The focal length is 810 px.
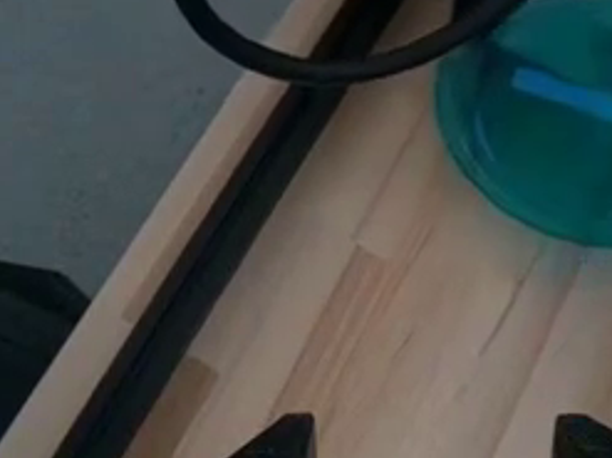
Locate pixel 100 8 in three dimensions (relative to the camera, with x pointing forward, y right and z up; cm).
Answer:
(126.3, -30.1, 32.3)

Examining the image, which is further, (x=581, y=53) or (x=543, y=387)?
(x=581, y=53)

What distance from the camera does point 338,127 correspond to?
359 mm

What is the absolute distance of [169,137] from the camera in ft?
3.982

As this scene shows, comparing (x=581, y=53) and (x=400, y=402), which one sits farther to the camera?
(x=581, y=53)

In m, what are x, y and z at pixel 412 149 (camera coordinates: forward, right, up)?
(0.361, 0.048, 0.035)

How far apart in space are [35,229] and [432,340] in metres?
0.916

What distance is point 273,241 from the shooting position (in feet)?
1.115

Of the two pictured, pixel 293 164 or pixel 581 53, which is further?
pixel 581 53

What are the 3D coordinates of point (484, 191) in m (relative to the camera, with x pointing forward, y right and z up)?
(0.356, 0.080, 0.016)

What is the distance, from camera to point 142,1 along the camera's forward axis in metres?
1.276

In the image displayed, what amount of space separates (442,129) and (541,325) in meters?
0.098

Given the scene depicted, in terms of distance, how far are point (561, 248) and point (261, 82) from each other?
0.493ft

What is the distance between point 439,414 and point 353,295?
6.2 centimetres

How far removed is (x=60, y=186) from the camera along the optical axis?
1.169 m

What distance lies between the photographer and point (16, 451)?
0.954 ft

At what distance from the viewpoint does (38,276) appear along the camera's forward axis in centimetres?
68.2

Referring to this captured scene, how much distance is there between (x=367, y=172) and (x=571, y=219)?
0.095 m

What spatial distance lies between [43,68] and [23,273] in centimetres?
62.8

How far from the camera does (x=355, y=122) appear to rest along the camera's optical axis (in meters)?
0.361

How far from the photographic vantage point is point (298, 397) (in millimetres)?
321
